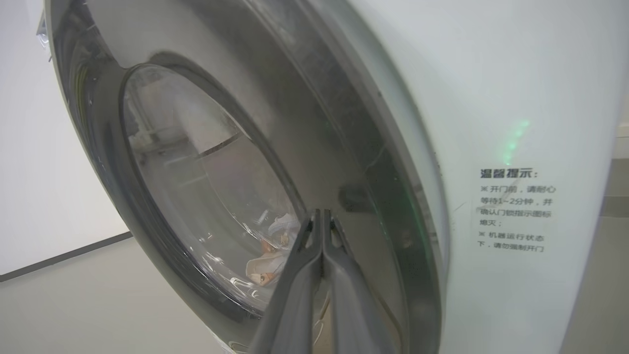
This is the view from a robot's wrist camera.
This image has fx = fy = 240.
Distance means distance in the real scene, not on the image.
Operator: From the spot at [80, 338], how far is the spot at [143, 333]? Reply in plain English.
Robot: I get 22.6 cm.
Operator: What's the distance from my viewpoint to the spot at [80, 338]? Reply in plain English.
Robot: 68.4 cm, roughly.
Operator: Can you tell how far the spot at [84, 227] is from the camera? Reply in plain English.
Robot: 114.3 cm or so.
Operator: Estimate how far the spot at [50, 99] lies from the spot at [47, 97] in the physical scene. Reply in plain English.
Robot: That's roughly 2.0 cm.
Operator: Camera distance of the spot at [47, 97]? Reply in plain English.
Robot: About 100.6 cm.
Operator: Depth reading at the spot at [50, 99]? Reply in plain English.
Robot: Roughly 100.6 cm.
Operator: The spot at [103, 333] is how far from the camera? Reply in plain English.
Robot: 69.4 cm, roughly.
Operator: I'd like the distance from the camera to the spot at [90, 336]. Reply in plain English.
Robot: Maybe 69.0 cm.
